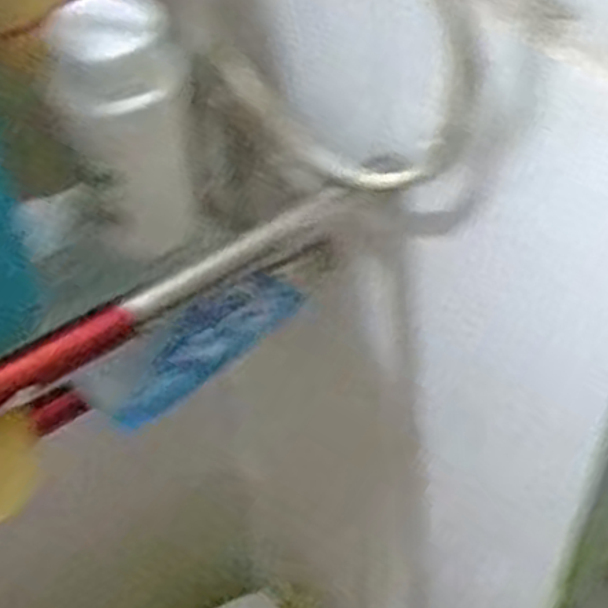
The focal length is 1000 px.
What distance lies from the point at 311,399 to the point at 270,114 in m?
0.47

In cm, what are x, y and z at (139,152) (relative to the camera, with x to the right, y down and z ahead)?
(-7.0, -6.6, 43.5)

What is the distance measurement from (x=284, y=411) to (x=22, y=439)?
0.42 meters

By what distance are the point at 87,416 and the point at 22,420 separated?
0.104 feet

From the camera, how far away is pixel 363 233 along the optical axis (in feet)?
1.61

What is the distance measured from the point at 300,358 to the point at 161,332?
38.3 cm

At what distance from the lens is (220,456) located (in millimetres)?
871

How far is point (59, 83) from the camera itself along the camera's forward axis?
41.4 cm

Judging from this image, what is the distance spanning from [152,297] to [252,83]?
0.14 metres

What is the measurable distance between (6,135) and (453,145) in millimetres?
224

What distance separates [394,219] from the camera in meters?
0.47

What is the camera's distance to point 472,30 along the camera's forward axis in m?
0.37

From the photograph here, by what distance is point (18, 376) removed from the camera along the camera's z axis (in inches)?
15.79

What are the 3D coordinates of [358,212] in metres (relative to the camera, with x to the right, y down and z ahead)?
(0.026, -0.043, 0.470)

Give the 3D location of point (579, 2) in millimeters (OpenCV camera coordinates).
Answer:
(94, -103, 330)

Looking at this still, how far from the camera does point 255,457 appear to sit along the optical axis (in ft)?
3.00

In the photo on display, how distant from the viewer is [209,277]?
0.44 metres

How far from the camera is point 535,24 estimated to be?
0.35m
